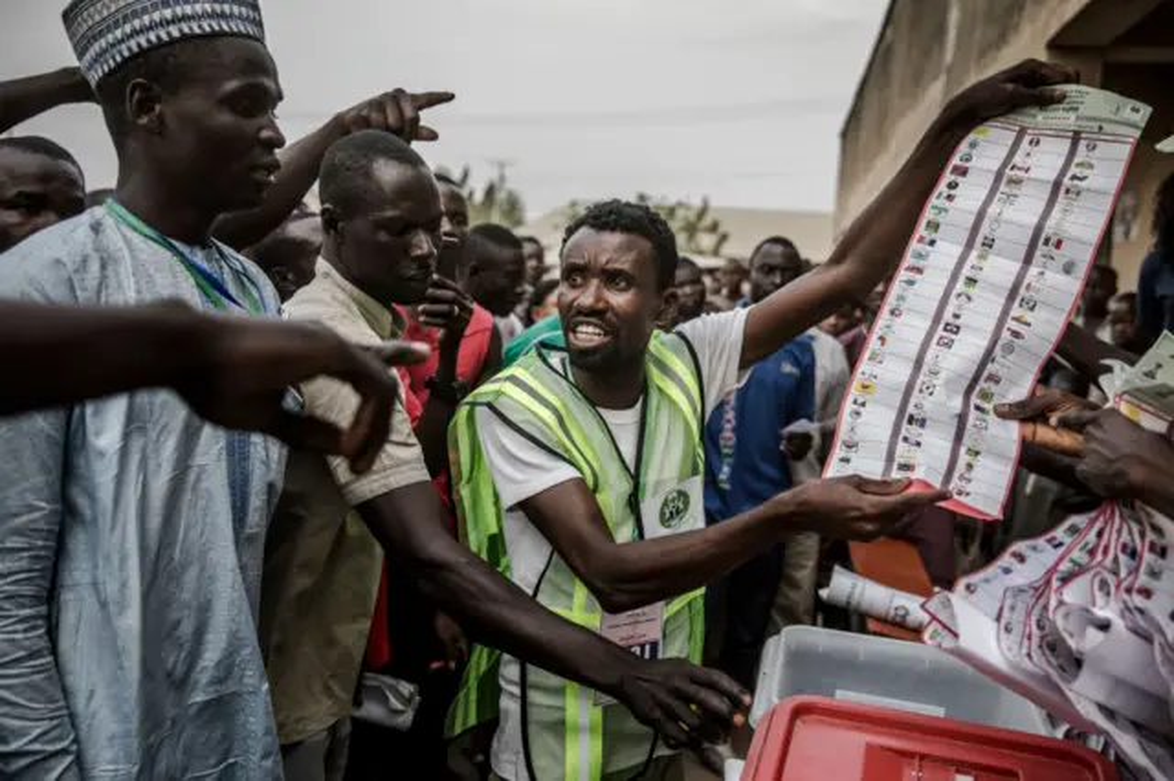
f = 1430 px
**Which is farther away in this picture, the id badge or the man in blue shirt near x=756, y=464?**
The man in blue shirt

**how far is the id badge near x=633, y=637 from the man in blue shirt near x=756, y=464 in real life**
About 1.77 m

**How far is it from the ballot paper near x=987, y=296 over to the lanyard near x=195, y=266?**
About 0.96 m

**Distance of the lanyard near x=195, y=266 from the lens?**
About 1.68 m

**what is distance between the spot at x=1147, y=582 and the spot at x=1121, y=431**
About 0.16 m

**Would you say the ballot paper near x=987, y=296 sits under 0.78 m away from the camera? Return a boolean.**
False

